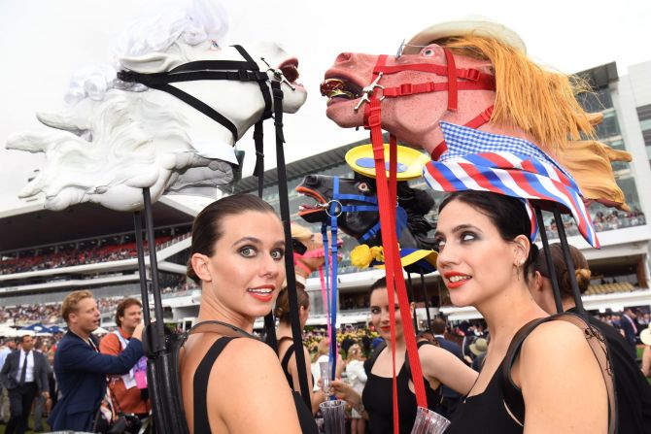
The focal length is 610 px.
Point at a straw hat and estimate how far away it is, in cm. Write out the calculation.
Position in the image: (463, 30)
Edge pixels: (406, 43), (519, 35)
Span in the image = √((519 − 406)² + (43 − 35)²) = 113 px
Actual span ≈ 29.6 cm
Depth = focal length × actual span / span in the image = 610 × 29.6 / 113 = 159.8 cm
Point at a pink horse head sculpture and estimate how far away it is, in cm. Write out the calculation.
Position in the image: (475, 102)
Edge pixels: (335, 64), (630, 157)
Span in the image = √((630 − 335)² + (157 − 64)²) = 309 px
Actual span ≈ 80.1 cm
Depth = focal length × actual span / span in the image = 610 × 80.1 / 309 = 158.1 cm
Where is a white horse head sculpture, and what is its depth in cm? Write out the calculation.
Position in the image: (150, 129)
Edge pixels: (21, 190), (295, 71)
Span in the image = √((295 − 21)² + (190 − 71)²) = 299 px
Actual span ≈ 70.5 cm
Depth = focal length × actual span / span in the image = 610 × 70.5 / 299 = 143.8 cm
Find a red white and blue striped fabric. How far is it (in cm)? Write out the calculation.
Position in the image: (506, 173)
Edge pixels: (446, 151), (584, 204)
Span in the image = √((584 − 446)² + (204 − 151)²) = 148 px
Actual span ≈ 32.2 cm
Depth = focal length × actual span / span in the image = 610 × 32.2 / 148 = 132.7 cm
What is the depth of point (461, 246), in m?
1.28
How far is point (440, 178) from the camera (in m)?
1.34
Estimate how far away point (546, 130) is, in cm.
149.8
